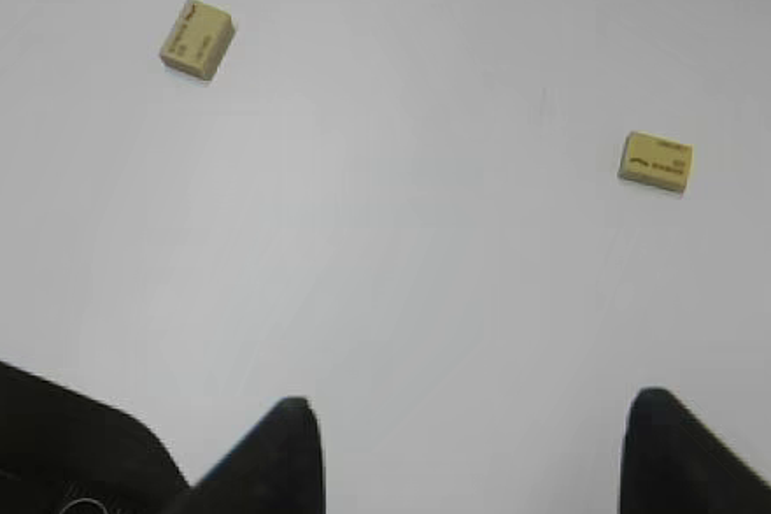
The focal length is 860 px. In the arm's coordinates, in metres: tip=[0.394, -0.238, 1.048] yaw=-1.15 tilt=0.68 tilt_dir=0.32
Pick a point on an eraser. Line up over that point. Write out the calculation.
Eraser: at (193, 49)
Where the gripper would land: (420, 485)
Offset right in the picture ≈ -0.107 m
Offset up in the picture ≈ 0.197 m
Picture right, in the arm's axes = (cos(yaw), sin(yaw)) = (cos(-1.15), sin(-1.15)) = (0.408, -0.913)
Picture up, in the arm's axes = (-sin(yaw), cos(yaw)) = (0.913, 0.408)
Move = offset right · picture right + offset up · picture up = -0.107 · (0.408, -0.913) + 0.197 · (0.913, 0.408) = (0.136, 0.178) m
Goal = tip + move = (0.394, -0.238) + (0.136, 0.178) = (0.530, -0.060) m
Length of the move = √(0.136² + 0.178²) = 0.224 m
Lined up already (within 0.02 m)? 0.224 ≥ 0.02, so no
